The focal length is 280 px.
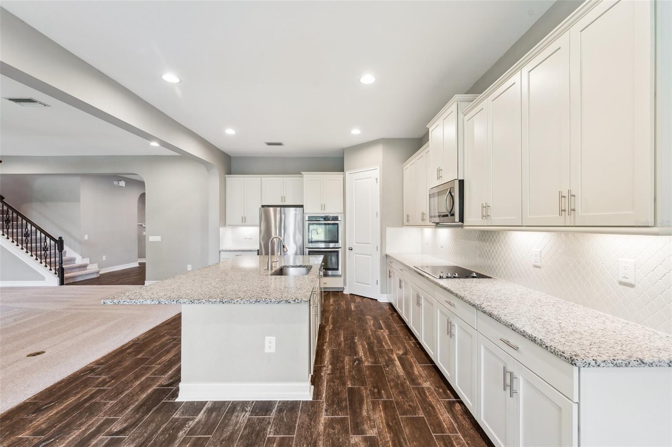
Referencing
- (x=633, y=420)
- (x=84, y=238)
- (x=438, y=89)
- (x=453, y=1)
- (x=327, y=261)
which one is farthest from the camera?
(x=84, y=238)

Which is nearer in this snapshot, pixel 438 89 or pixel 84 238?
pixel 438 89

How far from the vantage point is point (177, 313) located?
4.34 m

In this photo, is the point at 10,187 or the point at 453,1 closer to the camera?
the point at 453,1

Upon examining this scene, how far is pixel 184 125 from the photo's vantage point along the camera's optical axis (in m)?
4.18

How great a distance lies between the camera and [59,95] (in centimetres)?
238

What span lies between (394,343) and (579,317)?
78.4 inches

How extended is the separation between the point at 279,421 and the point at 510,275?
2.10 m

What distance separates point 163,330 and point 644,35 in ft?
15.4

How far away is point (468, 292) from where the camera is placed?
6.63 ft

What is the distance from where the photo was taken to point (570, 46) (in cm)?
137

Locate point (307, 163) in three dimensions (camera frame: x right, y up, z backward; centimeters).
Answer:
(-62, 129, -611)

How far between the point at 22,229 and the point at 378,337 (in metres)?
8.57

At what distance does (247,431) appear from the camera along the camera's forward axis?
186cm

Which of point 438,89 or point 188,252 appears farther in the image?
point 188,252

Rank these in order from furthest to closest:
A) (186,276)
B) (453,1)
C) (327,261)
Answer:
(327,261) > (186,276) > (453,1)

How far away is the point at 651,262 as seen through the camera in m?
1.30

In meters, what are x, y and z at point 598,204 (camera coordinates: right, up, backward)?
(1.13, 0.08, -1.22)

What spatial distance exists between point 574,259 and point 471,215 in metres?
0.81

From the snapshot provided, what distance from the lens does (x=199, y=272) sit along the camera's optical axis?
2850 millimetres

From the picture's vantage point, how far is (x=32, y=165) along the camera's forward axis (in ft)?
19.4

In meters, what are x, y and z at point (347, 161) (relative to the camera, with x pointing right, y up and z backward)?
(0.23, 1.19, -5.45)

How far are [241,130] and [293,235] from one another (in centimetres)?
214
